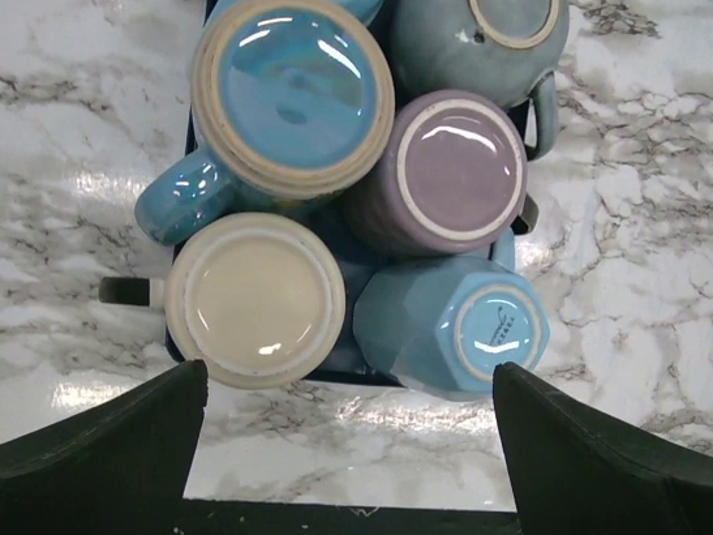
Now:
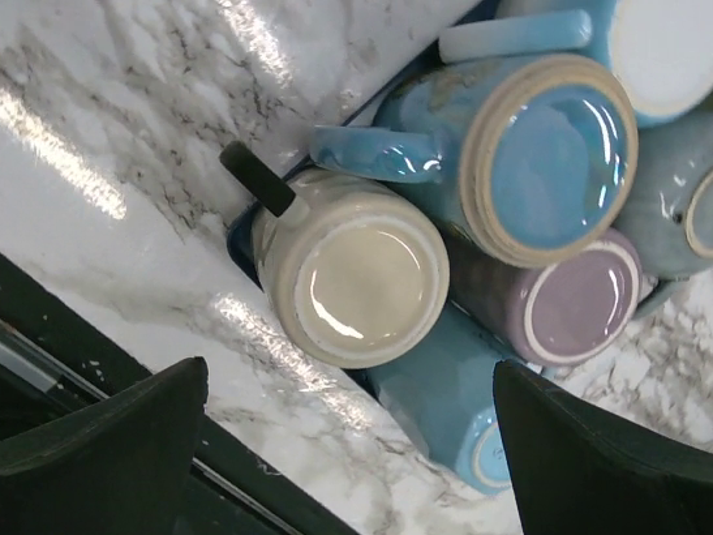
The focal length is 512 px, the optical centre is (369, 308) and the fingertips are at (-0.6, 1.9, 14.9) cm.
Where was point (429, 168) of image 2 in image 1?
[211, 174]
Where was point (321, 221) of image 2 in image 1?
[174, 282]
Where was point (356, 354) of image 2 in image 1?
[296, 359]
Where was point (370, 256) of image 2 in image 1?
[242, 274]
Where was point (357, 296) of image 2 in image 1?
[263, 315]
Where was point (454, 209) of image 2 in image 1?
[252, 187]
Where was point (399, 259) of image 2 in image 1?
[264, 259]
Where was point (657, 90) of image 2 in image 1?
out of view
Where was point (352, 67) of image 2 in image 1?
[158, 158]
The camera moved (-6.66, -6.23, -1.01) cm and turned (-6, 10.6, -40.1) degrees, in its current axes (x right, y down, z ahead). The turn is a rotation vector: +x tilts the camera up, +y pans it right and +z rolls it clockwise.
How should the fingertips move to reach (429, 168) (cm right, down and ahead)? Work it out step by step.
Same point in image 1: (211, 174)
Lens distortion: small
With the camera's turn undone = (211, 174) rotated by (6, -10.6, 40.1) degrees = (259, -3)
Shift in y = -3 − 168 = -171 px
Pixels from centre = -3 − 308 = -311 px
Depth = (focal length × move down − pixels from centre × move ahead) ÷ shift = (512 × (-6.23) − (-311) × (-1.01)) ÷ (-171) = (-3189.76 − 314.11) ÷ (-171) = -3503.87 ÷ (-171) = 20.5 cm
Right of the camera = (x − centre x) × depth ÷ focal length = (429 − 369) × 20.5 ÷ 512 = 2.4 cm
Down from the camera = (y − centre y) × depth ÷ focal length = (168 − 308) × 20.5 ÷ 512 = -5.6 cm
Offset = (right, down, depth) − fingertips = (2.4, -5.6, 20.5) − (-0.6, 1.9, 14.9) = (3.0, -7.5, 5.6) cm
Between the fingers? no
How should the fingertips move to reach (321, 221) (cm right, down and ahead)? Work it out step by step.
Same point in image 1: (174, 282)
Lens distortion: small
With the camera's turn undone = (174, 282) rotated by (6, -10.6, 40.1) degrees = (149, 60)
Shift in x = 149 − 321 = -172 px
Pixels from centre = 149 − 369 = -220 px
Depth = (focal length × move right − pixels from centre × move ahead) ÷ shift = (512 × (-6.66) − (-220) × (-1.01)) ÷ (-172) = (-3409.92 − 222.2) ÷ (-172) = -3632.12 ÷ (-172) = 21.1 cm
Right of the camera = (x − centre x) × depth ÷ focal length = (321 − 369) × 21.1 ÷ 512 = -2.0 cm
Down from the camera = (y − centre y) × depth ÷ focal length = (221 − 308) × 21.1 ÷ 512 = -3.6 cm
Offset = (right, down, depth) − fingertips = (-2.0, -3.6, 21.1) − (-0.6, 1.9, 14.9) = (-1.4, -5.5, 6.2) cm
Between the fingers? no
